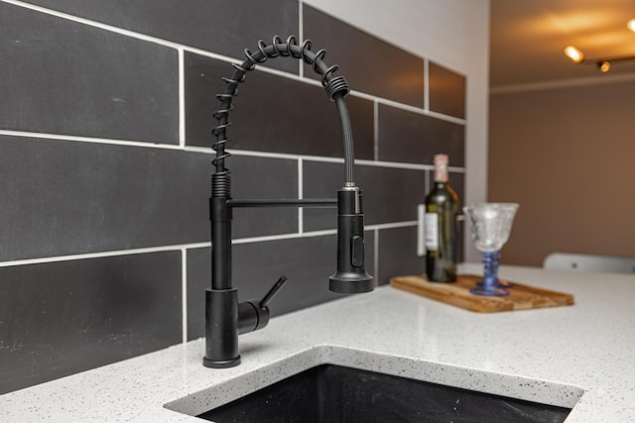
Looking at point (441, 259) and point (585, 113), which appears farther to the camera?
point (585, 113)

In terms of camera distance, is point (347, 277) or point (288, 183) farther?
point (288, 183)

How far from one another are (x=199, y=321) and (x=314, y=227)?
336 mm

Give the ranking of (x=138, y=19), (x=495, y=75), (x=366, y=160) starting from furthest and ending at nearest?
(x=495, y=75), (x=366, y=160), (x=138, y=19)

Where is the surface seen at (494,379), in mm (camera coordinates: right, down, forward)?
(223, 212, 715)

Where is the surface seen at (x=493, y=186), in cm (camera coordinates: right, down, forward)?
(202, -28, 652)

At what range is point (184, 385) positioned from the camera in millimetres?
662

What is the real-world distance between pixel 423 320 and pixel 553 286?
0.49 m

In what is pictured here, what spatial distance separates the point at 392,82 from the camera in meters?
1.39

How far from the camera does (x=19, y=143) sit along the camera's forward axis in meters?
0.64

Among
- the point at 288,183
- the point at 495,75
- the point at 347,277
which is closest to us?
the point at 347,277

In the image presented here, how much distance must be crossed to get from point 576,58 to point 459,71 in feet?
9.37

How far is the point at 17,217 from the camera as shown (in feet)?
2.11

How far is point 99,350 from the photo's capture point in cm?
73

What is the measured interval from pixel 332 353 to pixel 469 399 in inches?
8.1

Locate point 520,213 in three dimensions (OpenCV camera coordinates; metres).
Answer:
(2.26, 0.02, 6.32)

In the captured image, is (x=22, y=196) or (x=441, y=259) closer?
(x=22, y=196)

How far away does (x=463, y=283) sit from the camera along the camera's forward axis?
4.28 feet

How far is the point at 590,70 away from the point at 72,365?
5.76m

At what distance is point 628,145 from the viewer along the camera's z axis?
5.65 metres

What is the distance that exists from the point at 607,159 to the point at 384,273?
524cm

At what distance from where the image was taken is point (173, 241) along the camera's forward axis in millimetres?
828

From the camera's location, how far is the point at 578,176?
593 cm
